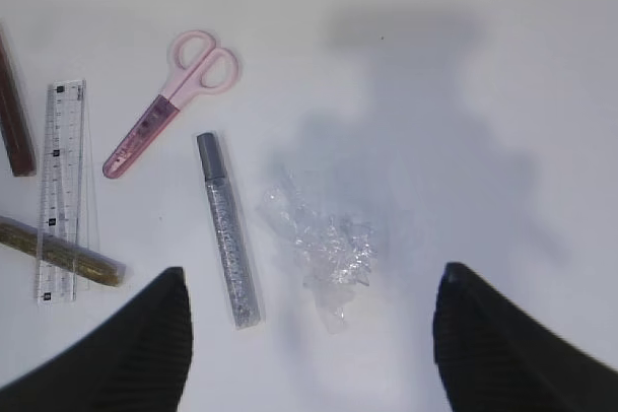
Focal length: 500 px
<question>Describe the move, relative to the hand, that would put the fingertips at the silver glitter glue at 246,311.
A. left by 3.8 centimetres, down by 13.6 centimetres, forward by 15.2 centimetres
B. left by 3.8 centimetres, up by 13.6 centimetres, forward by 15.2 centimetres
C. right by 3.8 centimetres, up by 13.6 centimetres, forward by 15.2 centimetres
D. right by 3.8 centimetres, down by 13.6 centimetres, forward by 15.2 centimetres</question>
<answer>A.</answer>
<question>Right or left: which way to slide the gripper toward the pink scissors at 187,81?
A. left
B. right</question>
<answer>A.</answer>
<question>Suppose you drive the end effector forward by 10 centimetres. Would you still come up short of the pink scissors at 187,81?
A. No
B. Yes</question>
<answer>B.</answer>
